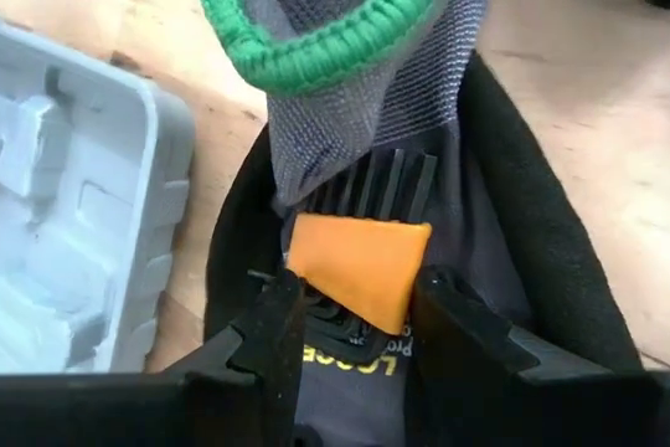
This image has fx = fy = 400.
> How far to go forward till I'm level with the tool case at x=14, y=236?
The tool case at x=14, y=236: 0.063 metres.
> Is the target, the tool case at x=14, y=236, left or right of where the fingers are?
Left, that's it.
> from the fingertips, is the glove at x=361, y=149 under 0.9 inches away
no
